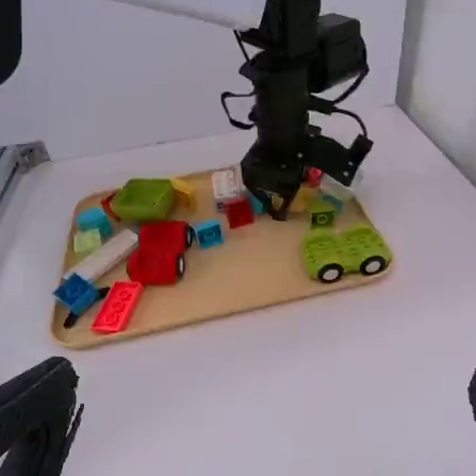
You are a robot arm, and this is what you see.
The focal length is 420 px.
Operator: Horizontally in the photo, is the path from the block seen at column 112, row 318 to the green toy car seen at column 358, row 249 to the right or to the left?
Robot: Right
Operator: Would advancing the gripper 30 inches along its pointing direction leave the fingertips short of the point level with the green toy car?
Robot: No
